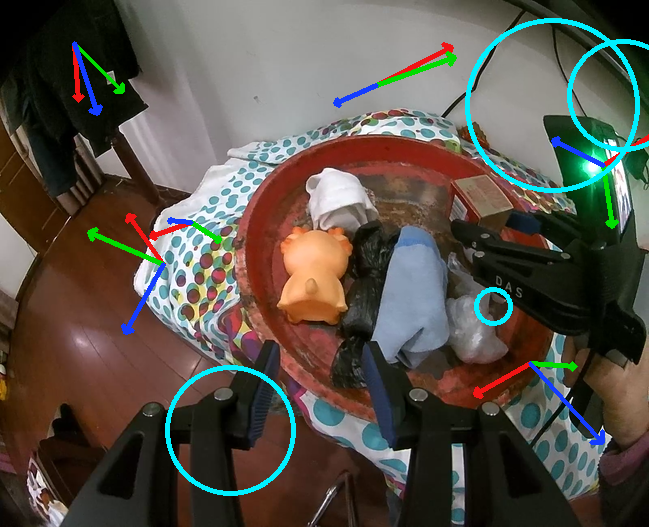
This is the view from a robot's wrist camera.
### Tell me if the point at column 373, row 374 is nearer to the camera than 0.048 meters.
nope

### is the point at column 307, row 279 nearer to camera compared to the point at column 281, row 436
yep

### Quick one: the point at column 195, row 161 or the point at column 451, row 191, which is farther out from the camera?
the point at column 195, row 161

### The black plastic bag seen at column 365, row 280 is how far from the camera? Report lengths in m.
roughly 0.188 meters

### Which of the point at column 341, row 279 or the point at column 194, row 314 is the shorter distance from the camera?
the point at column 341, row 279

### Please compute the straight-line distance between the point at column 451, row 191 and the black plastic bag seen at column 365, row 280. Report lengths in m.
roughly 0.108 meters

